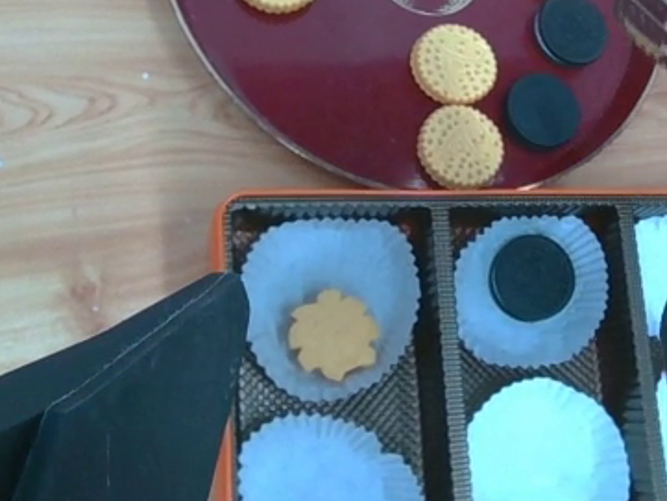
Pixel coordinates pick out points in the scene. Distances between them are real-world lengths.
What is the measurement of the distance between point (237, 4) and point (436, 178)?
14.1 cm

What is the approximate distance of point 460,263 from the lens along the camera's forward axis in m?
0.409

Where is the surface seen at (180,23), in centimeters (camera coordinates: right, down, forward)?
(-7.9, -12.0, 42.8)

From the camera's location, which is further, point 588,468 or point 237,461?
point 588,468

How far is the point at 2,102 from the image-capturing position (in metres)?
0.406

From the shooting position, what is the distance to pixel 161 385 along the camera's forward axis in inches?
4.53

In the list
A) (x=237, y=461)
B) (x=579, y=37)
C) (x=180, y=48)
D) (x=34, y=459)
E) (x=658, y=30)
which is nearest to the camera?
(x=34, y=459)

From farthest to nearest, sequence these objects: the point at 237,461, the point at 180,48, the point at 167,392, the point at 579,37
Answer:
the point at 579,37
the point at 180,48
the point at 237,461
the point at 167,392

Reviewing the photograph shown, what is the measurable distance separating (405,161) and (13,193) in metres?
0.192

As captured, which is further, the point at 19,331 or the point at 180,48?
the point at 180,48

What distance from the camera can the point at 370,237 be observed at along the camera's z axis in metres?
0.404

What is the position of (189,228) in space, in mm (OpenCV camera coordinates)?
(-70, -12, 411)

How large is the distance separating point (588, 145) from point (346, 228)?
15.4 cm

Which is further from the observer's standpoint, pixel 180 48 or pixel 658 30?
pixel 180 48

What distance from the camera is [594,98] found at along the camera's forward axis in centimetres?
45.9

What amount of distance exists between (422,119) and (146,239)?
0.157m

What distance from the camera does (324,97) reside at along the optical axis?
43.1 cm

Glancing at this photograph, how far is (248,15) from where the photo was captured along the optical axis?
1.415ft

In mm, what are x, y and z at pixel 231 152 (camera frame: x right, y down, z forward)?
(-51, -51, 421)

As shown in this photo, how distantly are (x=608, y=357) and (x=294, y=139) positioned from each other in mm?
203

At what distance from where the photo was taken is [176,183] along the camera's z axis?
1.357 feet

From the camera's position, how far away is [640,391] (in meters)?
0.395

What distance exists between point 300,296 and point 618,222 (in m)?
0.170
